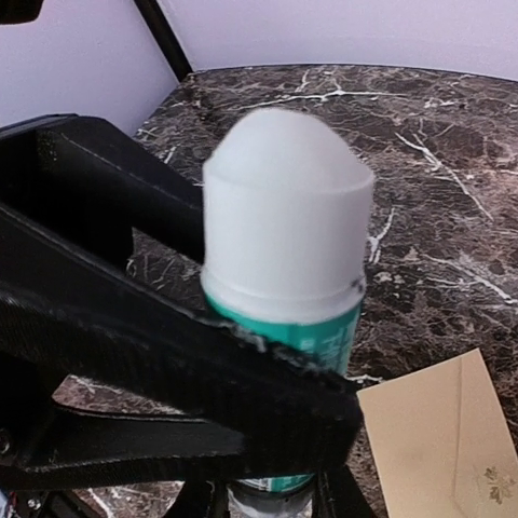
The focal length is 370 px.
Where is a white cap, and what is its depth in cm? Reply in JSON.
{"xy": [286, 186], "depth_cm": 4.1}
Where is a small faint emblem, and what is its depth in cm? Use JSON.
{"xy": [500, 485], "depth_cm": 20.5}
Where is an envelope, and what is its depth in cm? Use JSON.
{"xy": [447, 463], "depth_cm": 22.8}
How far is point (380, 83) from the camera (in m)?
0.495
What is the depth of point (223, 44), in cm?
64.5
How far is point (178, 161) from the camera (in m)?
0.531
